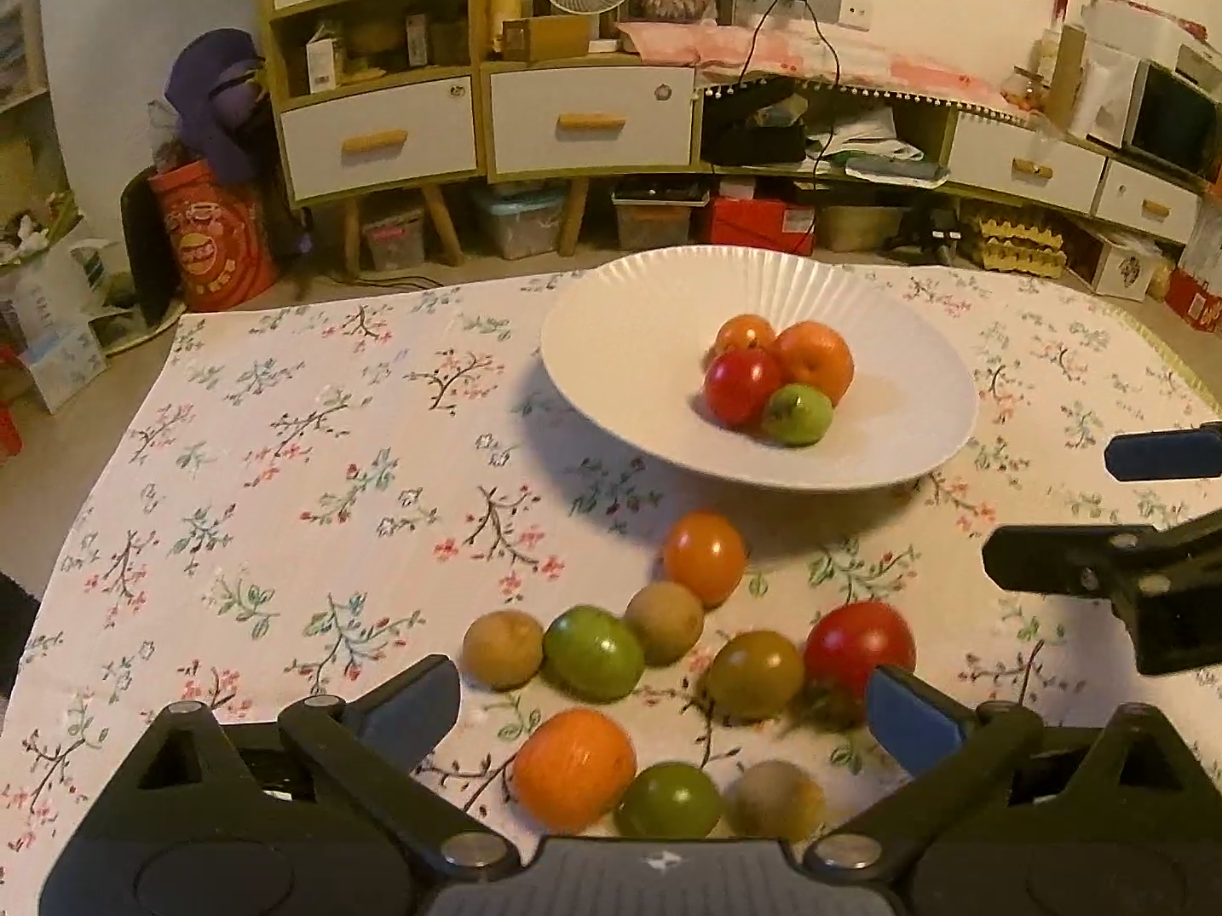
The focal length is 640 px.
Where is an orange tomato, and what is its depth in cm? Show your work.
Pixel: (703, 549)
Edges: (671, 530), (740, 581)
Apparent size = √((740 - 671)² + (581 - 530)²) = 86 px
True size ≈ 3.1 cm
Depth = focal length · true size / apparent size = 640 · 3.1 / 86 = 23.1 cm
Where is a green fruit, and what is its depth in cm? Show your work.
Pixel: (594, 653)
Edges: (551, 623), (635, 685)
Apparent size = √((635 - 551)² + (685 - 623)²) = 104 px
True size ≈ 3.4 cm
Depth = focal length · true size / apparent size = 640 · 3.4 / 104 = 20.9 cm
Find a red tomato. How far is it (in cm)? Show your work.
Pixel: (740, 380)
Edges: (716, 418), (764, 349)
Apparent size = √((764 - 716)² + (418 - 349)²) = 84 px
True size ≈ 3.9 cm
Depth = focal length · true size / apparent size = 640 · 3.9 / 84 = 29.7 cm
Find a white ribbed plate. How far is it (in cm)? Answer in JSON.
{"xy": [627, 337], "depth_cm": 31.4}
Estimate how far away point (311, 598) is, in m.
0.226
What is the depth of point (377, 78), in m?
0.828
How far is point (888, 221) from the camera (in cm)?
120.3
